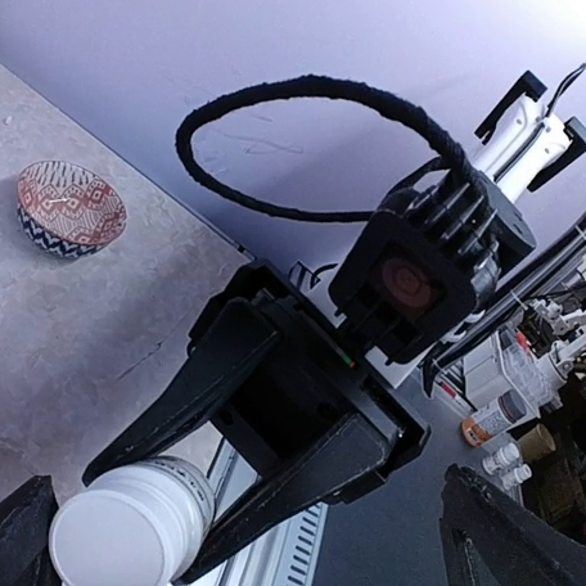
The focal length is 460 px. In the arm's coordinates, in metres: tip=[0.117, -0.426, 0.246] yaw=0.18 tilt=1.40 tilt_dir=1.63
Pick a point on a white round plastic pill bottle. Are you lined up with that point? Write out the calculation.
White round plastic pill bottle: pixel (133, 531)
Spot straight below the gripper: (206, 527)
Error right in the image ≈ -0.023 m
Error up in the image ≈ -0.010 m
Image right, in the arm's axes = (cos(yaw), sin(yaw)) = (cos(0.18), sin(0.18)) = (0.984, 0.179)
Image up, in the arm's axes = (-sin(yaw), cos(yaw)) = (-0.179, 0.984)
Move = error right × image right + error up × image up = -0.023 × (0.984, 0.179) + (-0.010) × (-0.179, 0.984) = (-0.021, -0.014) m
New position = tip + move = (0.117, -0.426) + (-0.021, -0.014) = (0.096, -0.440) m
Length of the move = √((-0.021)² + (-0.014)²) = 0.025 m
Lined up (within 0.02 m)? 0.025 ≥ 0.02, so no
